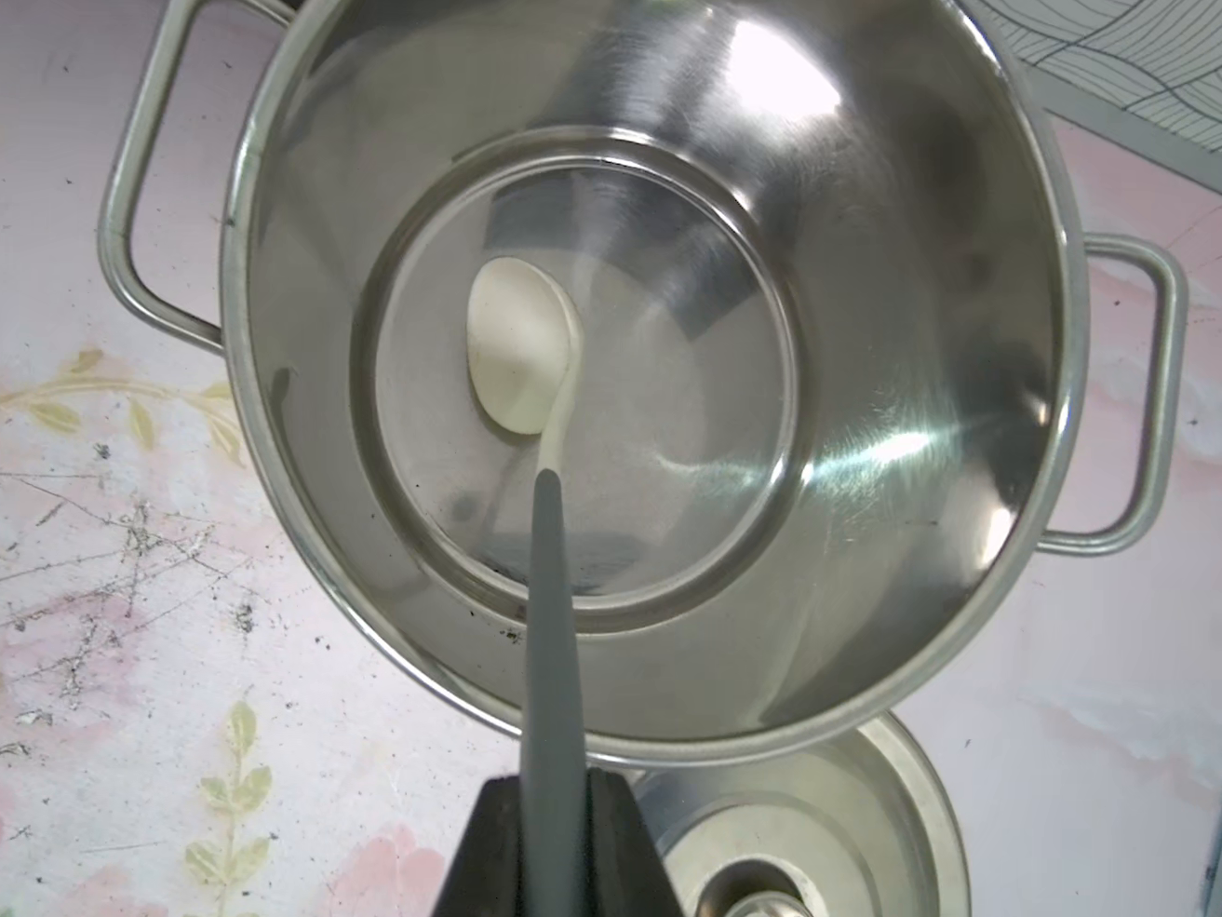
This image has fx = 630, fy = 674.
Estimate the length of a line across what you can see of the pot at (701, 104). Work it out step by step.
Physical span: about 26.1 cm
Opposite edges: (284, 525), (984, 30)
Span in pixels = sqrt((984 - 284)^2 + (525 - 30)^2) = 857 px
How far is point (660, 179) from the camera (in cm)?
35.4
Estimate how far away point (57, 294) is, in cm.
33.1
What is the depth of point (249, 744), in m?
0.33
